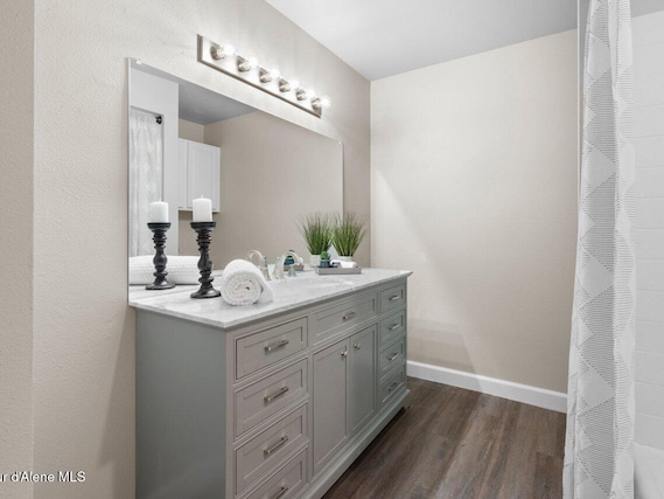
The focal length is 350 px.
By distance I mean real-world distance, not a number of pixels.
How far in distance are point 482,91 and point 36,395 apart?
2.97m

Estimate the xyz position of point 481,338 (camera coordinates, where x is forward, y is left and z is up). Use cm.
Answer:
(258, -112, -66)

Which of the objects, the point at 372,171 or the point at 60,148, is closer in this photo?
the point at 60,148

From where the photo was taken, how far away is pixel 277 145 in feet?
6.96

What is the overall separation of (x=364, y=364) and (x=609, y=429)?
1204mm

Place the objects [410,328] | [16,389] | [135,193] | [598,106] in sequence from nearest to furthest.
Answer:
[16,389] < [598,106] < [135,193] < [410,328]

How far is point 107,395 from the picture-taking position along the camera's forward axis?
4.43ft

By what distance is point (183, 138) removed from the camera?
1627mm

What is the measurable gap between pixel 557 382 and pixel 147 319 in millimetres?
2490

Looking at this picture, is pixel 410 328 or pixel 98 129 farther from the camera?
pixel 410 328

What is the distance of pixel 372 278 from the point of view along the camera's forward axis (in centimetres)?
201

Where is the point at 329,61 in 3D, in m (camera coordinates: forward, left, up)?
(2.57, 0.01, 1.38)

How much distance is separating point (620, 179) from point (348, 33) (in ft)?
6.97

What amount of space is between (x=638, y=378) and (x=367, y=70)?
269 centimetres

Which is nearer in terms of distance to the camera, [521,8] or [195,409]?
[195,409]

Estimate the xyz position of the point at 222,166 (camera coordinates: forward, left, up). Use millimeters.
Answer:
(1790, 555, 421)

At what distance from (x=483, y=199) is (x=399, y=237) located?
2.36 ft

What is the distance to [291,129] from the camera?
7.33ft

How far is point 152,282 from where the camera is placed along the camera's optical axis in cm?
152

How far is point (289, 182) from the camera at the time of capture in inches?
88.7

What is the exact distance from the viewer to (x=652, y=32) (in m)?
1.58

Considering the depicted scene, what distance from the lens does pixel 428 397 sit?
2510 mm

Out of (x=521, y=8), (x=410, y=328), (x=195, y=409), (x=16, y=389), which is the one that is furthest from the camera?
(x=410, y=328)
